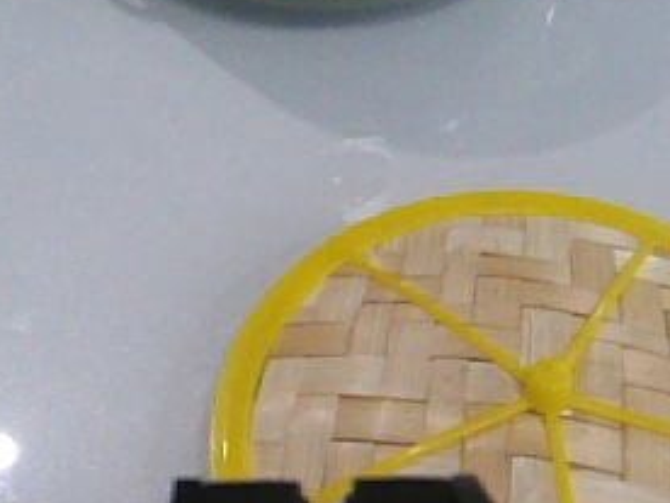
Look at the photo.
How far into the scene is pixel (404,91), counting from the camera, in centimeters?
The camera is 53.5 cm from pixel (404,91).

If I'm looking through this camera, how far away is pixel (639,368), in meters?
Maybe 0.398 m.

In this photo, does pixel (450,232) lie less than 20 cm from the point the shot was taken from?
no

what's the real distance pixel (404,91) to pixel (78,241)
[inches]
Around 6.3 in, point to point.

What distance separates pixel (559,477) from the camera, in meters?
Depth: 0.369 m.

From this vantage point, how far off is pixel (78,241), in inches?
18.7 in.

